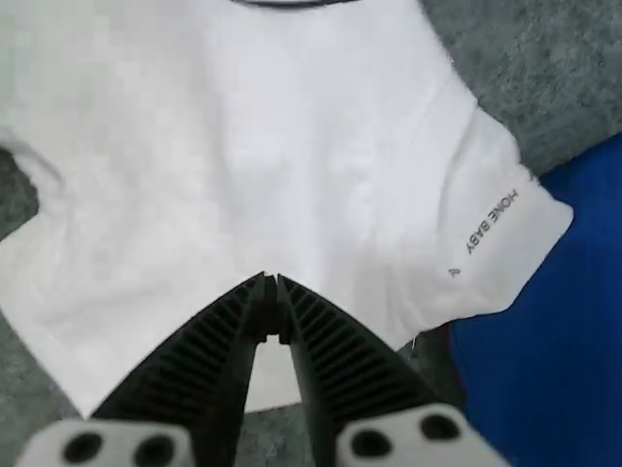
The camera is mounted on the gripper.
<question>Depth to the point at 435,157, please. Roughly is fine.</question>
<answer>18 centimeters</answer>
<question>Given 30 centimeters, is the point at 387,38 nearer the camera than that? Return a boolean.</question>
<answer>True</answer>
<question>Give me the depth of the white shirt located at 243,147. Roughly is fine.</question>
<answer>17 centimeters</answer>
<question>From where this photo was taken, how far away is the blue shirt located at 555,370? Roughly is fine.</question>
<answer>18 centimeters</answer>
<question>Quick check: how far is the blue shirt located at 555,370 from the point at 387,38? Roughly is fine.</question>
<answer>15 centimeters</answer>
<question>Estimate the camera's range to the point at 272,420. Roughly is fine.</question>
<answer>21 centimeters</answer>
